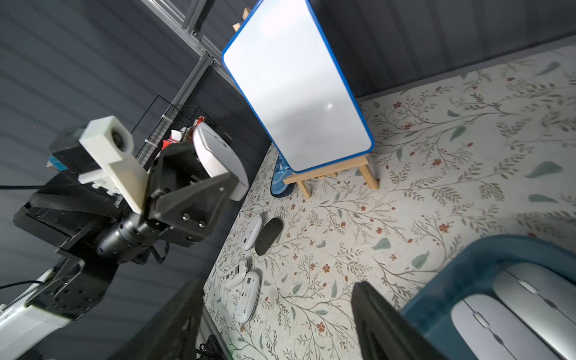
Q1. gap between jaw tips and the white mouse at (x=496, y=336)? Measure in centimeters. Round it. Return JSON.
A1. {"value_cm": 28}

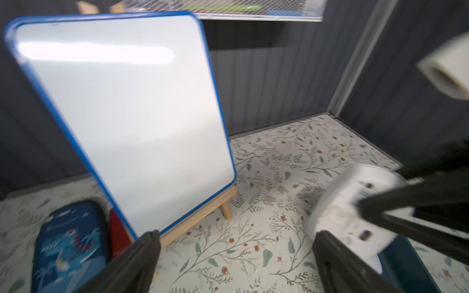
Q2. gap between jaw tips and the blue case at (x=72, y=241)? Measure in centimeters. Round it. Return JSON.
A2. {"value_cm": 39}

